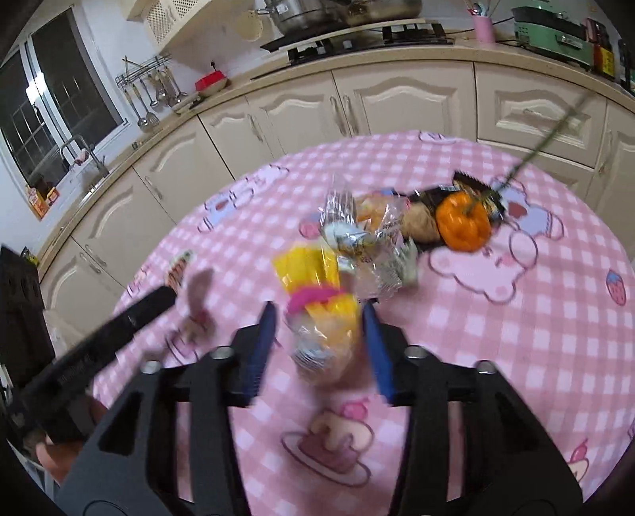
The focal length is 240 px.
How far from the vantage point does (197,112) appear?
1.020 m

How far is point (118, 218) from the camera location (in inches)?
32.53

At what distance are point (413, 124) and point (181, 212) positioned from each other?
3.679 feet

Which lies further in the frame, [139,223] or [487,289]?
[139,223]

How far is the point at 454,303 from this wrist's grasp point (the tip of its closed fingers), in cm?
8.2

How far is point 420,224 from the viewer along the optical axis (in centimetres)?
15.3

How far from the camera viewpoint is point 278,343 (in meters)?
0.153

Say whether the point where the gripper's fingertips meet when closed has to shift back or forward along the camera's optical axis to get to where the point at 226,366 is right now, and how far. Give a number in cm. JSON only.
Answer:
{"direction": "back", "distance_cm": 5.9}

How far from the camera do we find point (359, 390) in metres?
0.118

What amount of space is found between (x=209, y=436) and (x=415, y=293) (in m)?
0.138

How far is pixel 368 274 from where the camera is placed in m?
0.129

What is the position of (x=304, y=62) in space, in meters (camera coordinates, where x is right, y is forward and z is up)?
(-0.053, 0.673, 0.629)

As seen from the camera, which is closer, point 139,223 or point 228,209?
point 228,209

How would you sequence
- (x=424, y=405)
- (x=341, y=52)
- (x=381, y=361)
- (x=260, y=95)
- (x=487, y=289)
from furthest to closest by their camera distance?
(x=260, y=95) > (x=341, y=52) > (x=487, y=289) > (x=381, y=361) > (x=424, y=405)

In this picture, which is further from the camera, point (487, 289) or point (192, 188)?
point (192, 188)

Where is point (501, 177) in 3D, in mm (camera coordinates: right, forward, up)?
(177, 183, 65)

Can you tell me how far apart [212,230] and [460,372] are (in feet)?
0.916

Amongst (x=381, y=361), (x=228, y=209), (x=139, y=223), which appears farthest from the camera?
(x=139, y=223)

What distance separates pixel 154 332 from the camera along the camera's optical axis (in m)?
0.192

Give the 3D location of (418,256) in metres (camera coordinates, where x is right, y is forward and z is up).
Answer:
(0.069, 0.163, -0.008)

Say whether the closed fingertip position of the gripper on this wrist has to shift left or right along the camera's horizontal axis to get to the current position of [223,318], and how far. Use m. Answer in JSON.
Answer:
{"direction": "left", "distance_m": 0.079}

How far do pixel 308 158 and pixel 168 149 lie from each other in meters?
1.036

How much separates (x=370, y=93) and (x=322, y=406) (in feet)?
2.389

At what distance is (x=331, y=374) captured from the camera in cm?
10.8

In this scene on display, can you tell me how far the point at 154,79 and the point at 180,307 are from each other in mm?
1840

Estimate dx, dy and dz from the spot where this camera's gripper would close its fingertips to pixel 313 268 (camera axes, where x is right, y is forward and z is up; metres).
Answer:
(-0.004, 0.010, 0.023)

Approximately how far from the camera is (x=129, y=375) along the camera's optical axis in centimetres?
16.2
